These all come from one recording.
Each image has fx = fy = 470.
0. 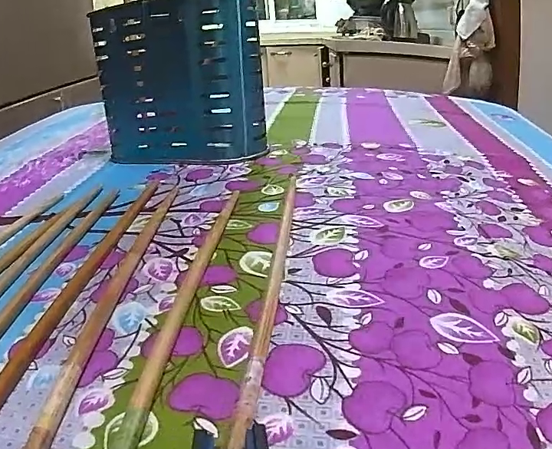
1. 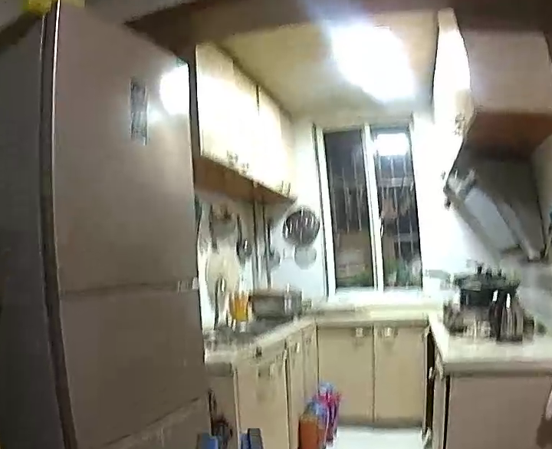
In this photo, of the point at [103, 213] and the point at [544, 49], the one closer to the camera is the point at [103, 213].
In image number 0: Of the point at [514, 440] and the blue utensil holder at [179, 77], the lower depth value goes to the point at [514, 440].
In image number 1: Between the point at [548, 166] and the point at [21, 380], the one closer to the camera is the point at [21, 380].
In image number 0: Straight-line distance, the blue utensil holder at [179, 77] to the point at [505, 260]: twenty-seven centimetres.
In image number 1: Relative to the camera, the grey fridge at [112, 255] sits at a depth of one hundred four centimetres.
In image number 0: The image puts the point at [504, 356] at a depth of sixteen centimetres.
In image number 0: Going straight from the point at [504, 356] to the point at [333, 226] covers twelve centimetres.
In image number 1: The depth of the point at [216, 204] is three hundred nine centimetres.
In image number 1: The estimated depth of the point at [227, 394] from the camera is one hundred seventy-six centimetres.
